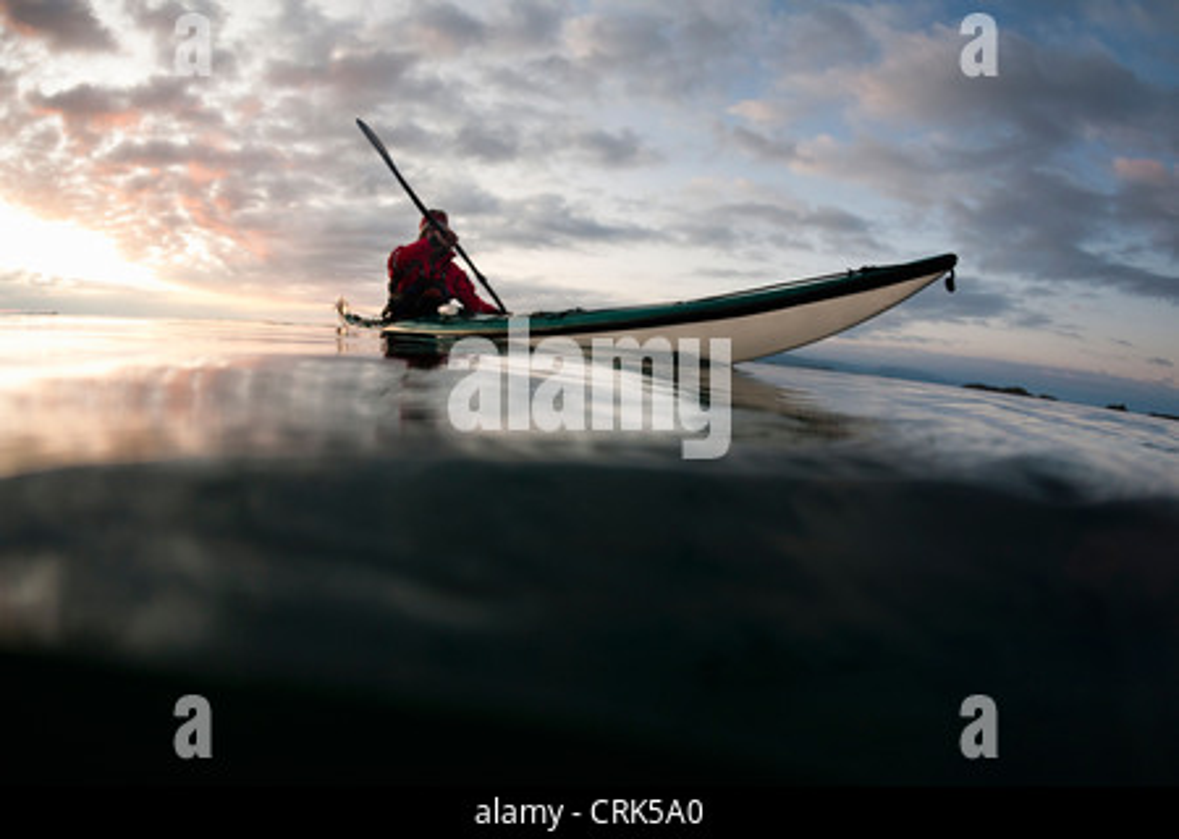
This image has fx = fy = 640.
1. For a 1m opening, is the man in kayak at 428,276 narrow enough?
Yes.
